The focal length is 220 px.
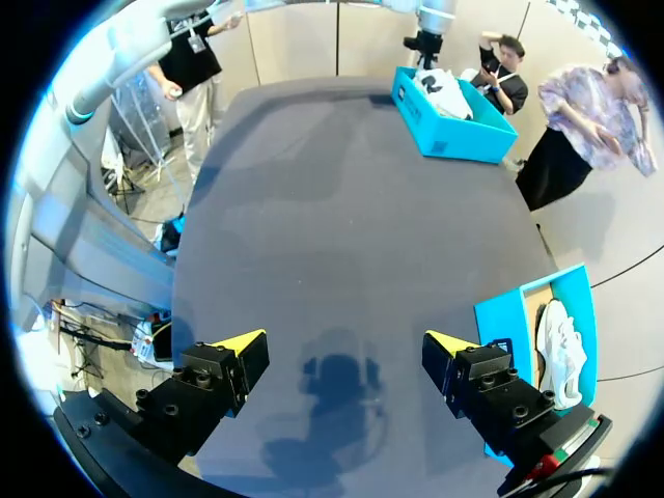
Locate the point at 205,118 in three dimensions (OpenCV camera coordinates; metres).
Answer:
(-0.886, -0.860, 0.967)

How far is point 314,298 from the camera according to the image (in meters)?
0.387

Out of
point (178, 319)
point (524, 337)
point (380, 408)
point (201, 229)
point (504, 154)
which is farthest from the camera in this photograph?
point (504, 154)

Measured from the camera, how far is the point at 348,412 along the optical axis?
310 mm

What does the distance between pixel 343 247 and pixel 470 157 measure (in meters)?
0.479

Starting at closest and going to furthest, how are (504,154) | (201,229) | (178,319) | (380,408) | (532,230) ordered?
1. (380,408)
2. (178,319)
3. (201,229)
4. (532,230)
5. (504,154)

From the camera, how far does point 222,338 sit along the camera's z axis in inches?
13.70

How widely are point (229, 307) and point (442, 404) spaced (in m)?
0.449

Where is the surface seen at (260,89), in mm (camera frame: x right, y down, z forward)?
(-372, -720, 697)

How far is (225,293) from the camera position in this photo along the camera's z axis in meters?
0.382

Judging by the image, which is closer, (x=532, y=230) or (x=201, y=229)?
(x=201, y=229)

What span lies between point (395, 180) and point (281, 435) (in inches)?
23.60

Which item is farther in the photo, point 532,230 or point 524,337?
point 532,230

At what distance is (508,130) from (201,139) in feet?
5.250

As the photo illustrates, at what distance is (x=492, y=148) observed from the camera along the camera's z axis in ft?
1.607

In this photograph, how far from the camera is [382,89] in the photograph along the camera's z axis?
27.23 inches

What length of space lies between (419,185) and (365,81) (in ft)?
2.063

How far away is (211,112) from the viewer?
3.479 feet

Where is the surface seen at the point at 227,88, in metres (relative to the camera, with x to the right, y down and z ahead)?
(-1.161, -1.628, 1.436)

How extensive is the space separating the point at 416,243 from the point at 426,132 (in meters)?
0.308

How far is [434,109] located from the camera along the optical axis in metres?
0.415

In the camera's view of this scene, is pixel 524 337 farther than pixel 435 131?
No

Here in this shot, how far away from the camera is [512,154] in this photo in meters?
1.717
